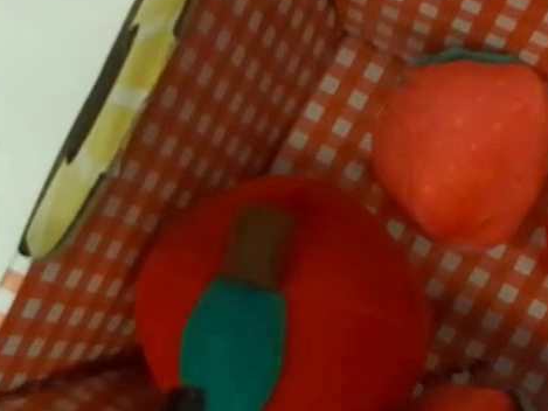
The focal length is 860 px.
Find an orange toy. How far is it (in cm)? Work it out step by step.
Pixel: (463, 130)
Edges: (455, 245), (467, 61)
Size in the image = √((467 − 455)² + (245 − 61)²) = 184 px
Physical size ≈ 5.1 cm
Distance = focal length × physical size / size in the image = 860 × 5.1 / 184 = 23.8 cm
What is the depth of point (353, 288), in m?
0.217
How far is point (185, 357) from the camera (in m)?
0.215
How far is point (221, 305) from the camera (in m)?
0.207
